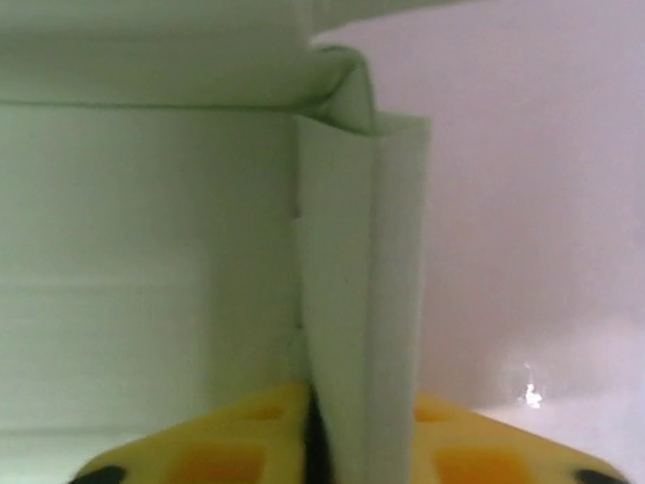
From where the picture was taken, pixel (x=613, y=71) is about 8.3 cm away.
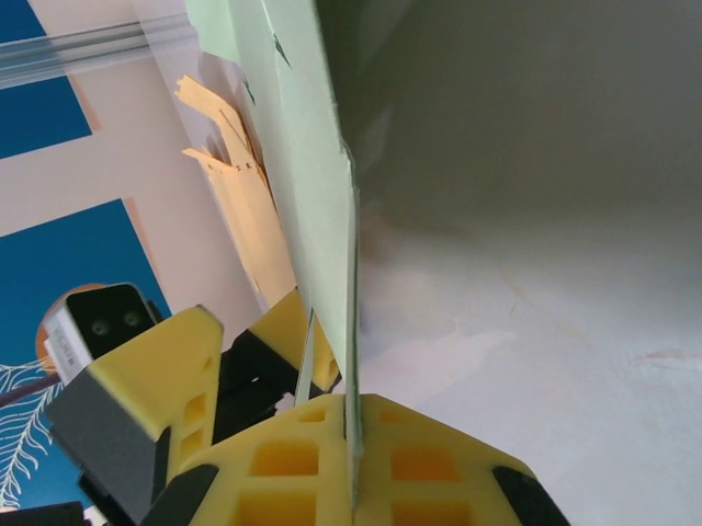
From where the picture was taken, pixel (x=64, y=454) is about 61.3 cm away.
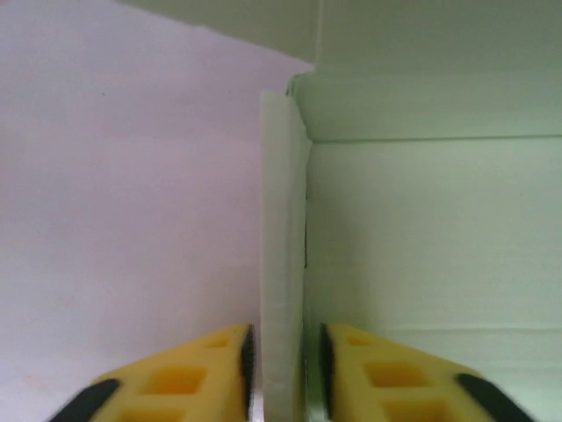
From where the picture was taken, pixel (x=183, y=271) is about 10.0 cm away.
